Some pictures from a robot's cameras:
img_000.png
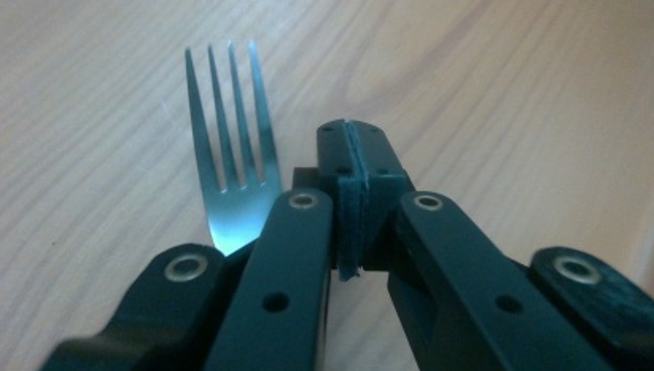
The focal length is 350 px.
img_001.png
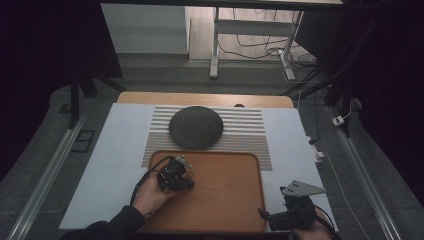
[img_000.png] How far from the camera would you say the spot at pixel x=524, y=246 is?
13.1 cm
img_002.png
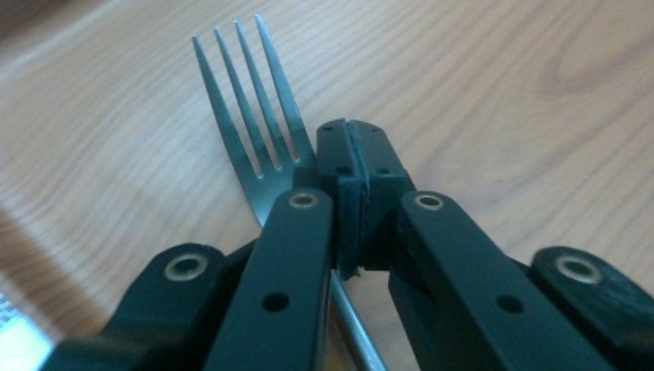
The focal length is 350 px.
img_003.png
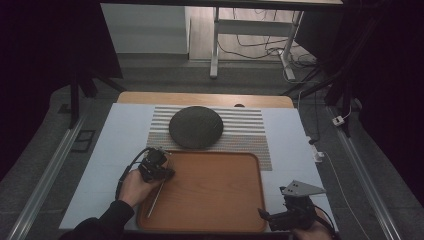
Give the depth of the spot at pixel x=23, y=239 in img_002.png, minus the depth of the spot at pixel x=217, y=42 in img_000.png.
-2.4 cm
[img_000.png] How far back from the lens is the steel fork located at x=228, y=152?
10.7 cm
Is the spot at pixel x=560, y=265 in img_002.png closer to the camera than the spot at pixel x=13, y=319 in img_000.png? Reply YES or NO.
YES
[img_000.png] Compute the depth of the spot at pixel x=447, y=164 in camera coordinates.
12.7 cm
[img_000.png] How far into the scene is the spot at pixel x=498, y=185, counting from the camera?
13.1 cm
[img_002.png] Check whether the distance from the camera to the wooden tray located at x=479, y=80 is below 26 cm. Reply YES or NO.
YES
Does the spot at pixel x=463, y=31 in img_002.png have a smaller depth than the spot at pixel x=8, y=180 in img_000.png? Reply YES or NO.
NO
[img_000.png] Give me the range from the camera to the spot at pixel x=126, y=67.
10.4 cm
